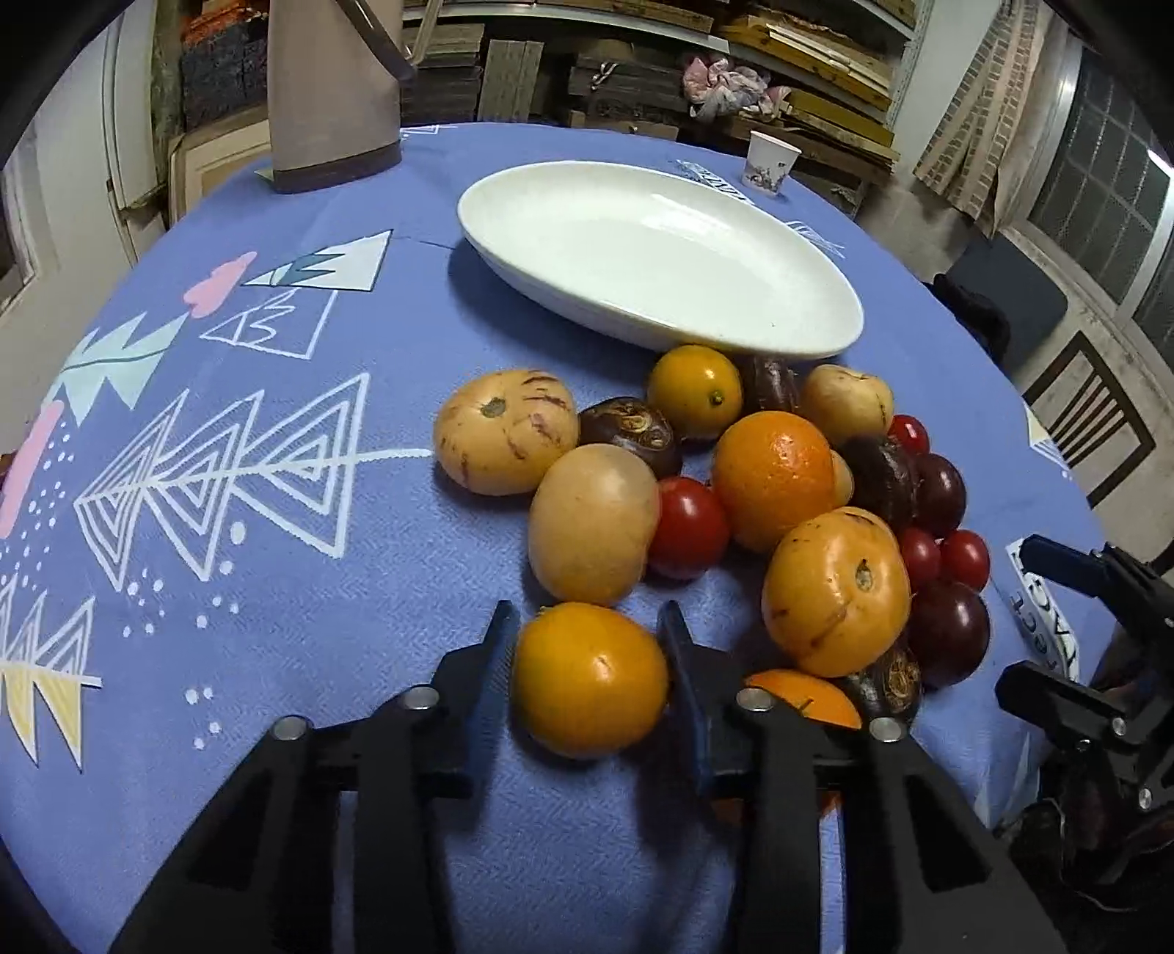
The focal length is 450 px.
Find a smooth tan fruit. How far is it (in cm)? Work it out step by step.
Position in the image: (595, 535)
Edge pixels: (530, 509), (652, 539)
Size in the image = sqrt((652 - 530)^2 + (539 - 509)^2) = 126 px
Actual size ≈ 3.2 cm
Depth = focal length * actual size / size in the image = 450 * 3.2 / 126 = 11.4 cm
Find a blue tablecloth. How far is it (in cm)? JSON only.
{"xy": [308, 661], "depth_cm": 10.7}
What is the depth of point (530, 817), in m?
0.095
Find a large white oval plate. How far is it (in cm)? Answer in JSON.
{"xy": [661, 250], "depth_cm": 27.1}
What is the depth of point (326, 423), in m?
0.156
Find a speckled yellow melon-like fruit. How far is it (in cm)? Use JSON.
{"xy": [506, 431], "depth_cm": 12.6}
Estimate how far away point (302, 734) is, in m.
0.061
